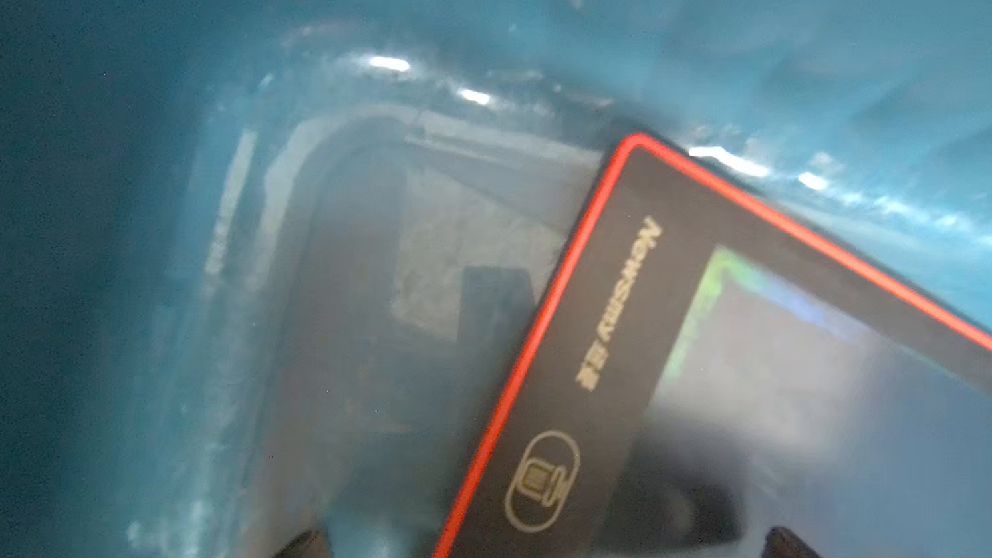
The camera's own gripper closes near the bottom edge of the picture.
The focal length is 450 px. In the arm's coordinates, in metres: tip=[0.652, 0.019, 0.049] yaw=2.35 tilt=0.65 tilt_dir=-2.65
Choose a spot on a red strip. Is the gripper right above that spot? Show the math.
Red strip: pixel (980, 334)
Where the gripper would land: (537, 534)
Error right in the picture ≈ 0.126 m
Error up in the picture ≈ 0.045 m
Picture right, in the arm's axes = (cos(yaw), sin(yaw)) = (cos(2.35), sin(2.35)) = (-0.703, 0.711)
Picture up, in the arm's axes = (-sin(yaw), cos(yaw)) = (-0.711, -0.703)
Move = error right · picture right + error up · picture up = 0.126 · (-0.703, 0.711) + 0.045 · (-0.711, -0.703) = (-0.121, 0.058) m
New position = tip + move = (0.652, 0.019) + (-0.121, 0.058) = (0.531, 0.077) m
Distance to move = √((-0.121)² + 0.058²) = 0.134 m
Lined up (within 0.02 m)? 0.134 ≥ 0.02, so no
